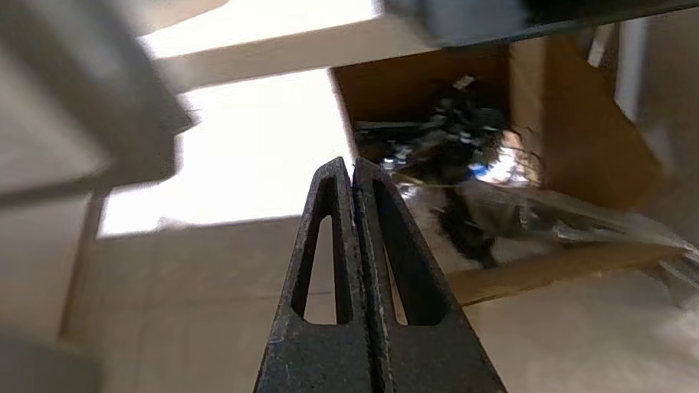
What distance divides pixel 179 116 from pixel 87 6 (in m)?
0.11

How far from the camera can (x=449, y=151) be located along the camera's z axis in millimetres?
1140

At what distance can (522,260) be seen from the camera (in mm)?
1022

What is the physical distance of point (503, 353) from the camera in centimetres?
104.8

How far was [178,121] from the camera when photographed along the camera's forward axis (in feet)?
1.29

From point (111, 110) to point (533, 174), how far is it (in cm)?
95.3

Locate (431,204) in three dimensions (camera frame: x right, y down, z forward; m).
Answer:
(0.183, 0.017, 1.161)

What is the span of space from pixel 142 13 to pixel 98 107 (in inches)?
4.42

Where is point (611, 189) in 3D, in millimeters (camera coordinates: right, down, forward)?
(455, -12, 906)

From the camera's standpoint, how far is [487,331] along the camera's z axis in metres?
1.07

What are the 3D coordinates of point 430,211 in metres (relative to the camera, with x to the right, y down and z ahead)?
(0.180, 0.033, 1.153)

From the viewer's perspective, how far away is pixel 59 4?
27.7 centimetres

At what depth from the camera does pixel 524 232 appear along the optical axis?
41.14 inches

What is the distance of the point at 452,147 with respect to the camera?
1.13 m

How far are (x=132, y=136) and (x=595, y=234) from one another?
0.86 metres

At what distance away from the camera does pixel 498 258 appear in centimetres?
106.9
